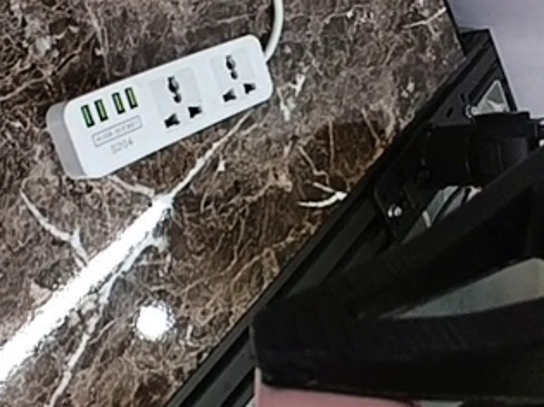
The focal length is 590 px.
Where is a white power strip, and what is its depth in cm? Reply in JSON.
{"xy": [113, 126], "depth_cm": 33.4}
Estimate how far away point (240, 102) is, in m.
0.404
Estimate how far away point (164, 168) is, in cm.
39.5
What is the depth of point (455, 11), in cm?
72.4
